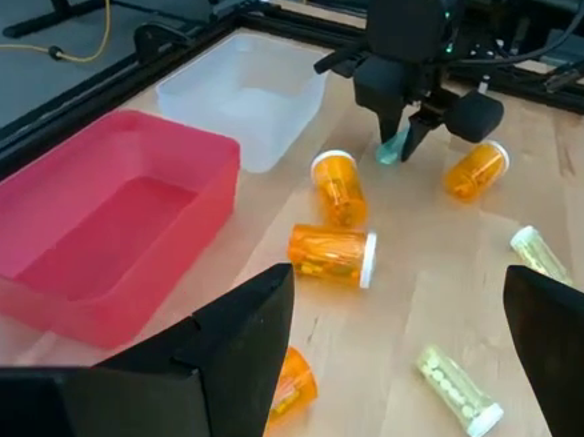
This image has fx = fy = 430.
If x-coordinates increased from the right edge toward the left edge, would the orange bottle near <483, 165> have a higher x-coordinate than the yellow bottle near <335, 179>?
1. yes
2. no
2
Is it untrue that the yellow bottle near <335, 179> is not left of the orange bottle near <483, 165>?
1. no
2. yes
2
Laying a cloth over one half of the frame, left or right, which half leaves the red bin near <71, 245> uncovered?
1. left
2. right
2
